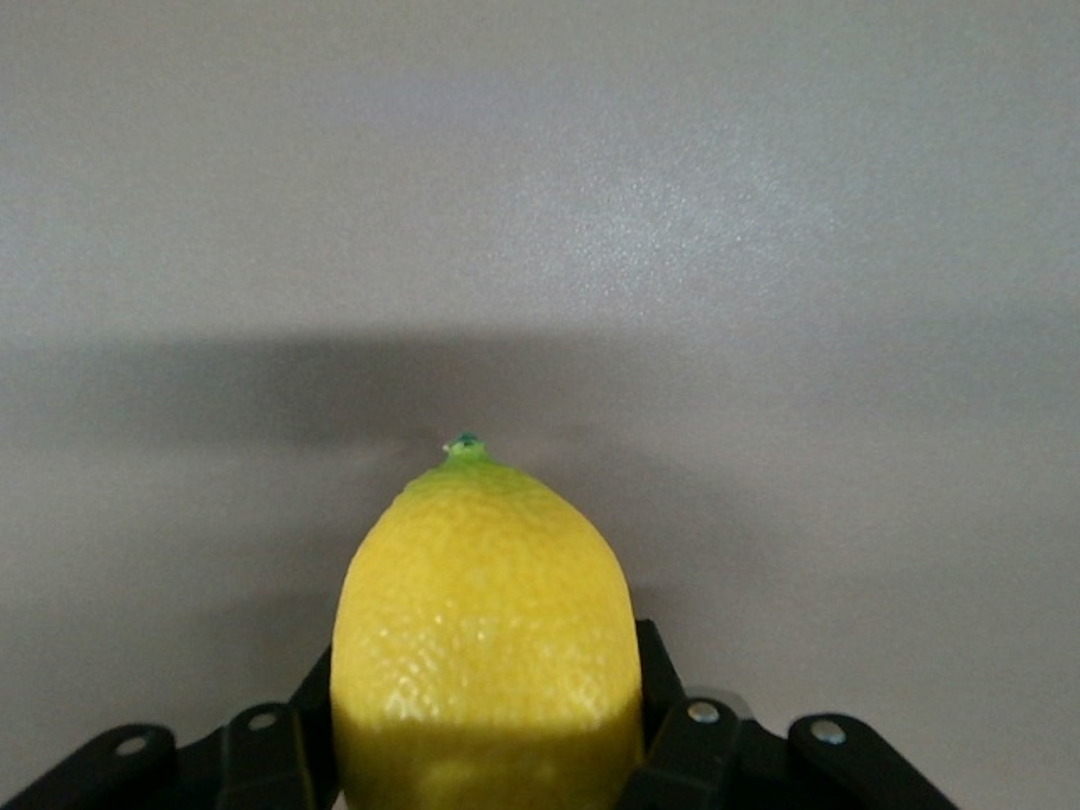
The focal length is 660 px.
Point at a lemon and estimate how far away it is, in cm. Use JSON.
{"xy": [485, 667], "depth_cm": 11.4}
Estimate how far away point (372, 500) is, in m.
0.169
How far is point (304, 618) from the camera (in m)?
0.174
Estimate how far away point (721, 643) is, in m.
0.176
